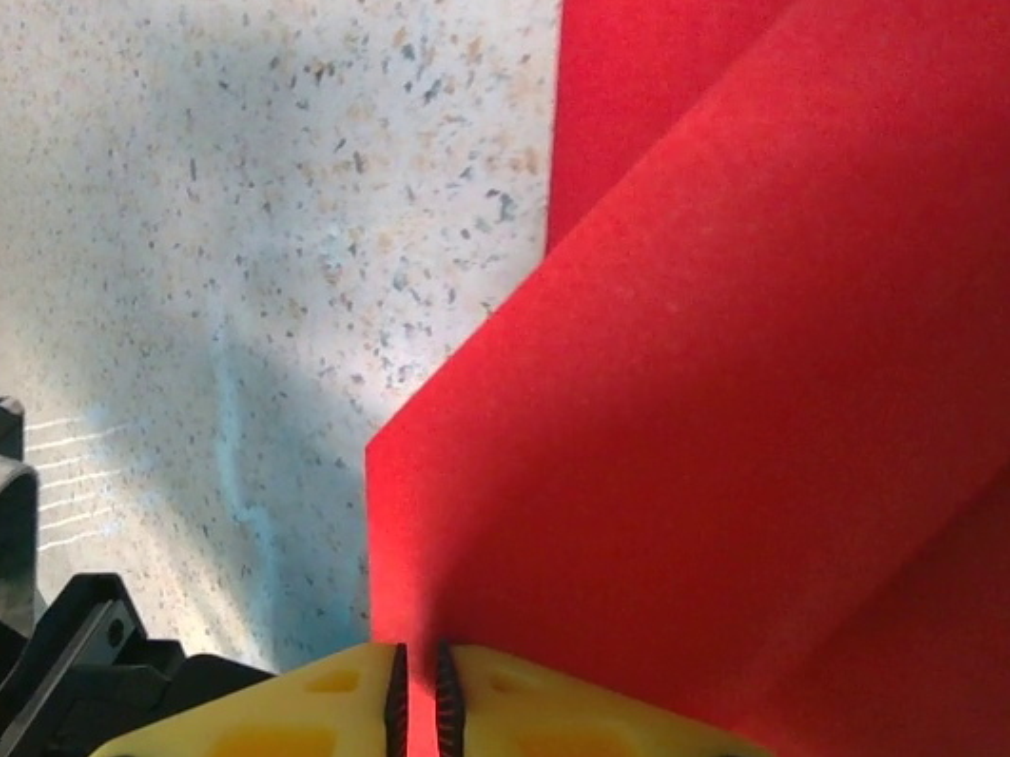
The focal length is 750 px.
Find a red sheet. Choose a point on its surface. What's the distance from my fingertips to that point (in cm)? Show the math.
Where the fingertips would meet: at (422, 679), depth ~ 9.3 cm
Red sheet: at (719, 419), depth ~ 6.6 cm
Ahead = object depth - fingertip depth = 6.6 - 9.3 = -2.7 cm
Right of the fingertips ~ 2.6 cm
Down from the fingertips ~ -3.3 cm
Distance = sqrt(ahead**2 + right**2 + down**2) = sqrt((-2.7)**2 + 2.6**2 + (-3.3)**2) = 5.0 cm
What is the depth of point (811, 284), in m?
0.059
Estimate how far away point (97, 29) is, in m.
0.216
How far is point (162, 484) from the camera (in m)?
0.251
